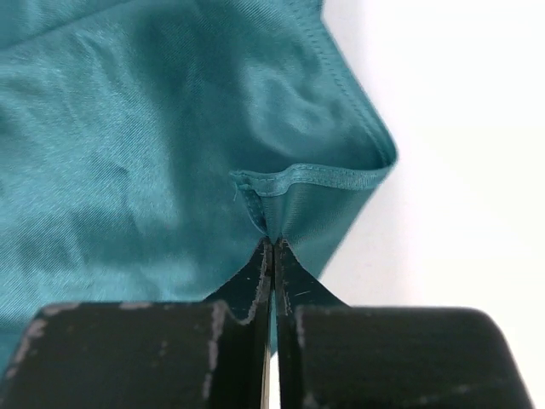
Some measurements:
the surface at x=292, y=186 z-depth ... 15.0 cm
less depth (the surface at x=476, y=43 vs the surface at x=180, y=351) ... the surface at x=180, y=351
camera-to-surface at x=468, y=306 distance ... 22.3 cm
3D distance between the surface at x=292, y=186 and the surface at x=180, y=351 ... 12.2 cm
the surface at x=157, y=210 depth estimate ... 15.0 cm
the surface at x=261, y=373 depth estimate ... 6.3 cm
